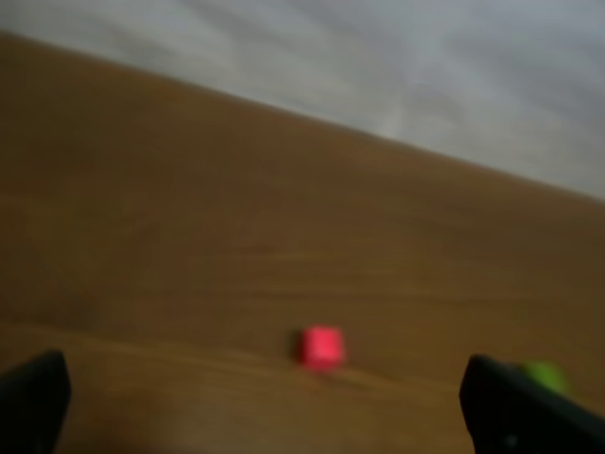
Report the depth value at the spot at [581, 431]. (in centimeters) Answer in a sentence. The distance from the camera to the spot at [581, 431] comes out to 7 cm.
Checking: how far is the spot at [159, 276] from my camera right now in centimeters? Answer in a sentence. Measured from the camera, the spot at [159, 276] is 34 cm away.
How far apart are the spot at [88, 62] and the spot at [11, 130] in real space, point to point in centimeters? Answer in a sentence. The vector from the spot at [88, 62] to the spot at [11, 130] has a length of 17 cm.
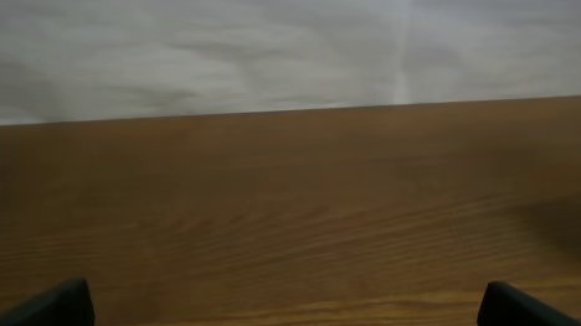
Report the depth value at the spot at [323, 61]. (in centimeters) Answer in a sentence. The distance from the camera to the spot at [323, 61] comes out to 62 cm.
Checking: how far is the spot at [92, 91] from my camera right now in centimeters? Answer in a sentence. Measured from the camera, the spot at [92, 91] is 59 cm away.
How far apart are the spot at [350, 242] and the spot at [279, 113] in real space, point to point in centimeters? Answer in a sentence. The vector from the spot at [350, 242] to the spot at [279, 113] has a length of 31 cm.
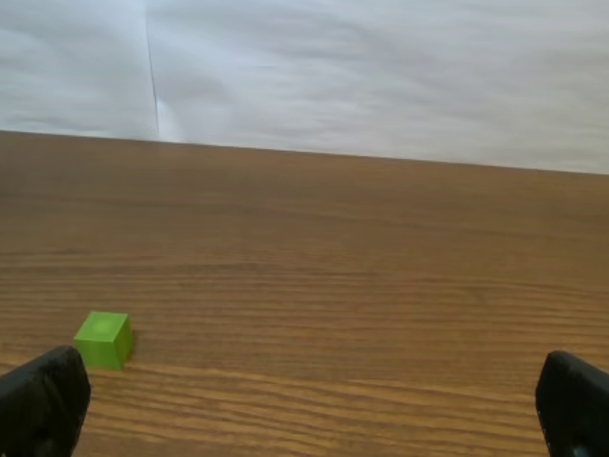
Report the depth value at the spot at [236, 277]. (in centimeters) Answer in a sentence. The distance from the camera to the spot at [236, 277] comes out to 40 cm.
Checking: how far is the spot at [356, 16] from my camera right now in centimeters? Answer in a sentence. Measured from the camera, the spot at [356, 16] is 54 cm away.
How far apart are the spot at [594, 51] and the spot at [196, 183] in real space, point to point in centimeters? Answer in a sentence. The vector from the spot at [594, 51] to the spot at [196, 183] has a length of 50 cm.
